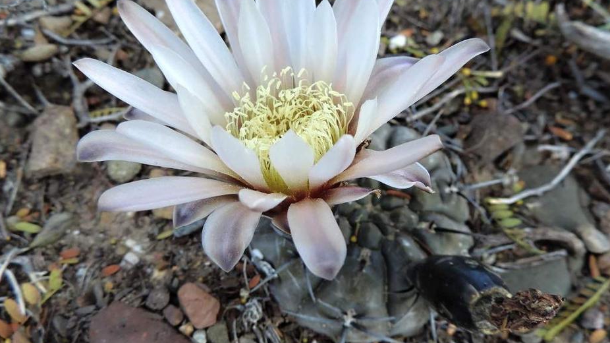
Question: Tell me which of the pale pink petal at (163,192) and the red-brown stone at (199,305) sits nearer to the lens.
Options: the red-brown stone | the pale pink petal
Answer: the pale pink petal

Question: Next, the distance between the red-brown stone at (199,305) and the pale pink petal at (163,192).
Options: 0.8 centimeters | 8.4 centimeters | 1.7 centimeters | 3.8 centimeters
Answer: 3.8 centimeters

